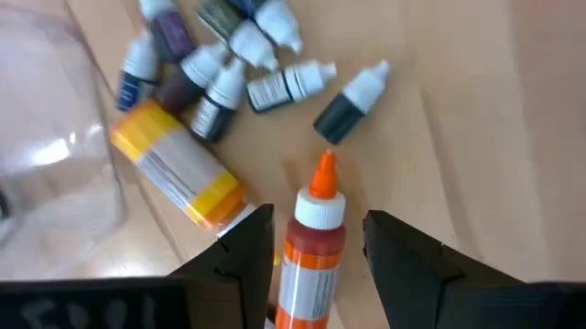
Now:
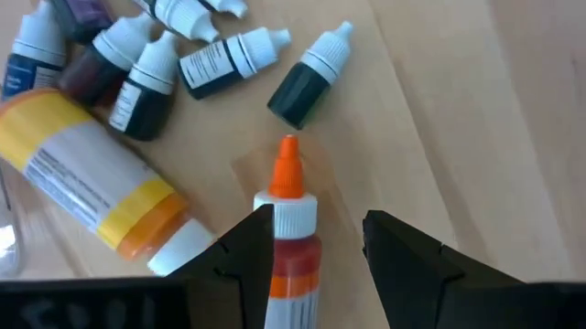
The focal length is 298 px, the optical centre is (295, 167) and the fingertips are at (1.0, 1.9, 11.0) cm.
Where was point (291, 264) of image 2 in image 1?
[322, 248]
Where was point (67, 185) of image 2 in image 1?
[166, 176]
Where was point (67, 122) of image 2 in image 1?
[166, 130]
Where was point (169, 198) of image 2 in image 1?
[234, 190]
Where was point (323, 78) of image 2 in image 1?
[359, 109]
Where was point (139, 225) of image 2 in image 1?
[214, 209]
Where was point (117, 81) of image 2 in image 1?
[198, 96]
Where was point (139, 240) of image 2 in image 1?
[214, 219]
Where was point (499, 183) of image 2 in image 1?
[499, 197]
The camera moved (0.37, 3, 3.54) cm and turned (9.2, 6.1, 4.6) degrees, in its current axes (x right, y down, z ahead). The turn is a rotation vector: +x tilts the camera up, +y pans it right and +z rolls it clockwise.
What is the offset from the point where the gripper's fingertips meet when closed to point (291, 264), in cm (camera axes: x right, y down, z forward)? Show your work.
In image 1: (322, 248)
Lens distortion: small
With the camera's turn undone = (322, 248) rotated by (-9.2, -6.1, -4.6) degrees = (300, 300)
Disparity in y = 300 - 264 = 36 px
Pixels from centre = 300 - 167 = 133 px
Depth = (focal length * move down - pixels from centre * move ahead) / disparity = (298 * 3 - 133 * 3.54) / 36 = (894 - 470.82) / 36 = 423.18 / 36 = 11.8 cm
Right of the camera = (x - centre x) * depth / focal length = (291 - 295) * 11.8 / 298 = -0.2 cm
Down from the camera = (y - centre y) * depth / focal length = (264 - 167) * 11.8 / 298 = 3.8 cm
Offset = (right, down, depth) - fingertips = (-0.2, 3.8, 11.8) - (1.0, 1.9, 11.0) = (-1.2, 1.9, 0.8) cm
If I closed now, would that point be between the fingertips? no
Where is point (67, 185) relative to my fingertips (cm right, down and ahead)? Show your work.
In image 1: (166, 176)
Lens distortion: small
With the camera's turn undone = (166, 176) rotated by (-9.2, -6.1, -4.6) degrees = (126, 239)
Disparity in x = 126 - 67 = 59 px
Pixels from centre = 126 - 295 = -169 px
Depth = (focal length * move right - pixels from centre * move ahead) / disparity = (298 * 0.37 - (-169) * 3.54) / 59 = (110.26 - (-598.26)) / 59 = 708.52 / 59 = 12.0 cm
Right of the camera = (x - centre x) * depth / focal length = (67 - 295) * 12.0 / 298 = -9.2 cm
Down from the camera = (y - centre y) * depth / focal length = (185 - 167) * 12.0 / 298 = 0.7 cm
Offset = (right, down, depth) - fingertips = (-9.2, 0.7, 12.0) - (1.0, 1.9, 11.0) = (-10.2, -1.2, 1.0) cm
If I closed now, would that point be between the fingertips? no
